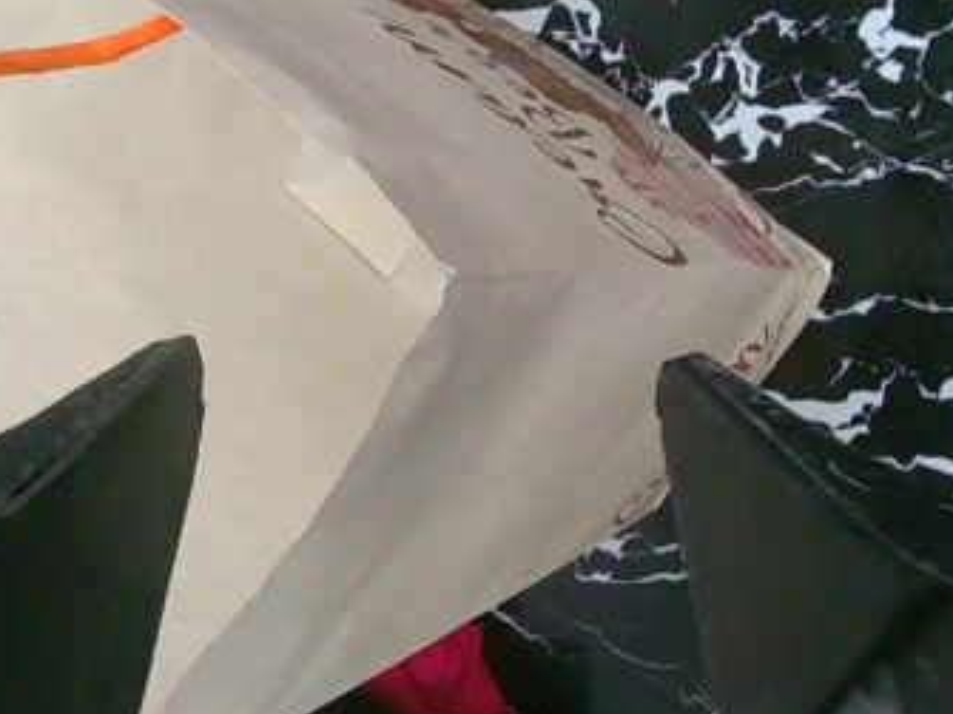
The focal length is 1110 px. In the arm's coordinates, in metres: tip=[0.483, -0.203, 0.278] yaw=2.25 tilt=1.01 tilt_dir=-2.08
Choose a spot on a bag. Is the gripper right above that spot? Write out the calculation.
Bag: at (459, 254)
Spot straight below the gripper: (463, 373)
Offset right in the picture ≈ 0.007 m
Offset up in the picture ≈ 0.016 m
Picture right, in the arm's axes = (cos(yaw), sin(yaw)) = (cos(2.25), sin(2.25)) = (-0.628, 0.778)
Picture up, in the arm's axes = (-sin(yaw), cos(yaw)) = (-0.778, -0.628)
Move = offset right × picture right + offset up × picture up = 0.007 × (-0.628, 0.778) + 0.016 × (-0.778, -0.628) = (-0.017, -0.005) m
Goal = tip + move = (0.483, -0.203) + (-0.017, -0.005) = (0.466, -0.208) m
Length of the move = √((-0.017)² + (-0.005)²) = 0.018 m
Lined up (within 0.02 m)? 0.018 < 0.02, so yes
